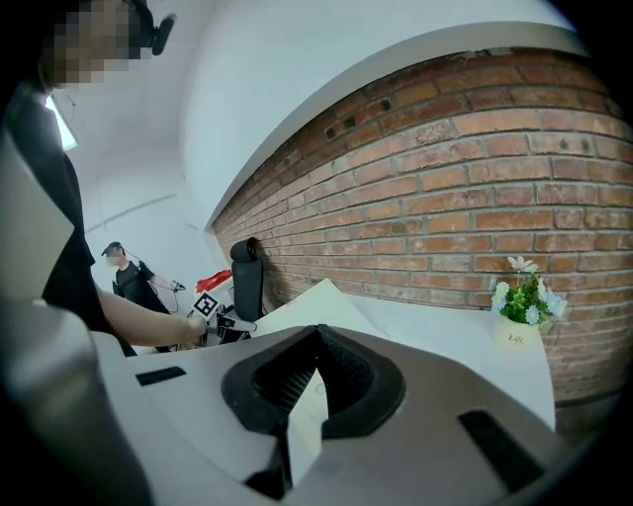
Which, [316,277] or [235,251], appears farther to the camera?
[235,251]

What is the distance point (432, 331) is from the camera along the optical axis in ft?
1.109

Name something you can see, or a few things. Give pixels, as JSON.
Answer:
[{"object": "folder", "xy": [318, 295]}]

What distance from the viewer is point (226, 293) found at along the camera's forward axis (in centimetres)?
217.3

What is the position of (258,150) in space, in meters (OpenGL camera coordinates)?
(-0.228, 0.391, -0.487)

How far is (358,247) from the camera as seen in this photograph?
0.538 metres

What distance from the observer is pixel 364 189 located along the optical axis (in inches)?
17.25

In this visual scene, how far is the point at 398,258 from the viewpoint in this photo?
1.485 ft

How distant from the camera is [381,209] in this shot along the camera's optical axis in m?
0.430

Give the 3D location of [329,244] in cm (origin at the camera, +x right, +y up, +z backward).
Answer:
(5.0, 3.2, -62.6)

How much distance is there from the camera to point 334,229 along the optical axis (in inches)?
22.79

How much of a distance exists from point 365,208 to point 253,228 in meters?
0.853

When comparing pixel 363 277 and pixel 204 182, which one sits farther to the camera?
pixel 204 182

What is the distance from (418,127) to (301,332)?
487 millimetres

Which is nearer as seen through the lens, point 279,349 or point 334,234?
point 279,349

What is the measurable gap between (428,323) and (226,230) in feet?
6.223

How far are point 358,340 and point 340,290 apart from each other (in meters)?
0.628

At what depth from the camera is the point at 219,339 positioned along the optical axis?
33.7 centimetres
